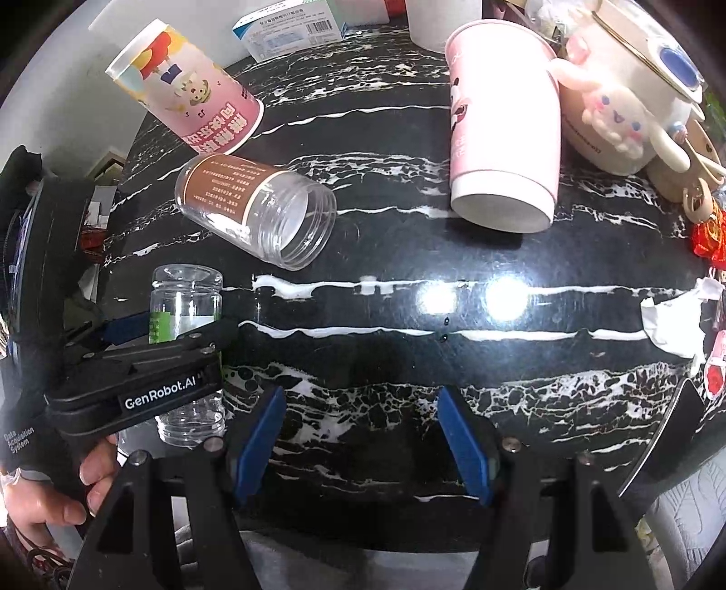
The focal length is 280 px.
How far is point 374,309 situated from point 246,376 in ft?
0.38

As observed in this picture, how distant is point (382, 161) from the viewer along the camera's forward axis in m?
0.19

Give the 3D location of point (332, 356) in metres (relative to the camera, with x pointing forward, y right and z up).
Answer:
(0.188, -0.020, -0.029)

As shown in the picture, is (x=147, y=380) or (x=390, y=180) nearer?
(x=147, y=380)

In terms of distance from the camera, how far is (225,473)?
6.3 centimetres

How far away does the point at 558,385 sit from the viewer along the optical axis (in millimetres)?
149

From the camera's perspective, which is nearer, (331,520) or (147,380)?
(147,380)

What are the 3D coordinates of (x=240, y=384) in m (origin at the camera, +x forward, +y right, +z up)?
(0.204, -0.097, -0.057)

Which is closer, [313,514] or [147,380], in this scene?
[147,380]

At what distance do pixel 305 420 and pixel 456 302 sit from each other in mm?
133

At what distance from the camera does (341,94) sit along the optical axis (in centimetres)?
20.3

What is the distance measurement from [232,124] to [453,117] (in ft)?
0.66

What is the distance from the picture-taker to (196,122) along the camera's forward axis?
17.3 cm

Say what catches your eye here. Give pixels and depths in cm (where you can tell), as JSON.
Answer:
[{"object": "cartoon cup", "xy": [186, 86]}, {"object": "table", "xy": [522, 363], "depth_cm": 15.8}, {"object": "panda cup", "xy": [502, 132], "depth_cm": 10.7}]

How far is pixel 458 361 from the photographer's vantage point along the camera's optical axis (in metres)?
0.17

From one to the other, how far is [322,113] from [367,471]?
300 mm

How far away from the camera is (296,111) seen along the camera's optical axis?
0.698ft

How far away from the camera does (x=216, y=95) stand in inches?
6.42
